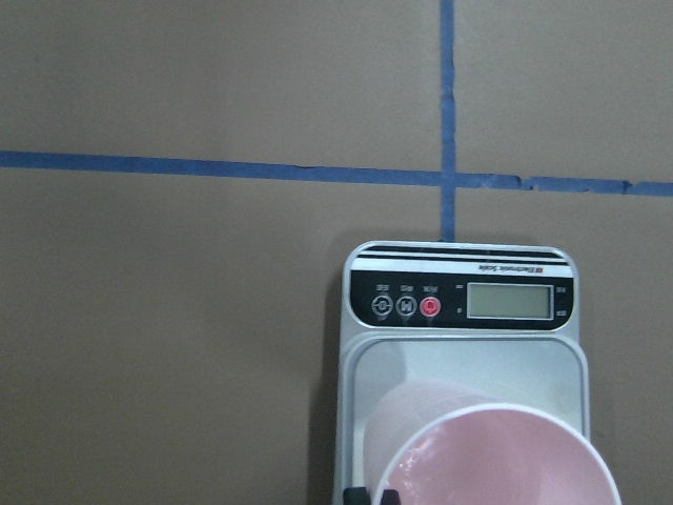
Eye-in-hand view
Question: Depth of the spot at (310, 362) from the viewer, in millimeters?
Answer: approx. 303 mm

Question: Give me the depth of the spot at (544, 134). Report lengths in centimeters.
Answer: approx. 33.3 cm

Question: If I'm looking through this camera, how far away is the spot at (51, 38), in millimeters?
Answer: approx. 302 mm

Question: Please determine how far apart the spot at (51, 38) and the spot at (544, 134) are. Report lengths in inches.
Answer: approx. 12.8 in

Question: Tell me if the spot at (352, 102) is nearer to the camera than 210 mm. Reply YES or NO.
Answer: NO

